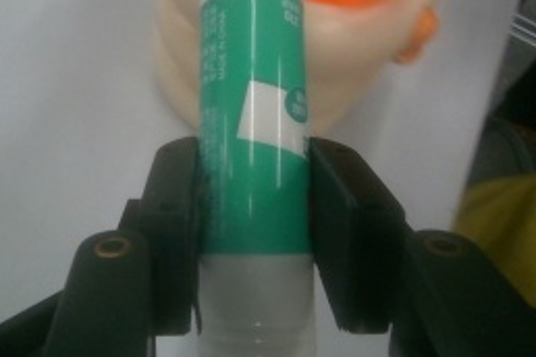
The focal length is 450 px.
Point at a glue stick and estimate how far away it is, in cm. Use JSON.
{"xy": [256, 349], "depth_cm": 7.4}
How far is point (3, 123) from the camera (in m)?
0.209
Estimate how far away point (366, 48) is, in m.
0.145
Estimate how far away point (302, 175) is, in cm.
8.0
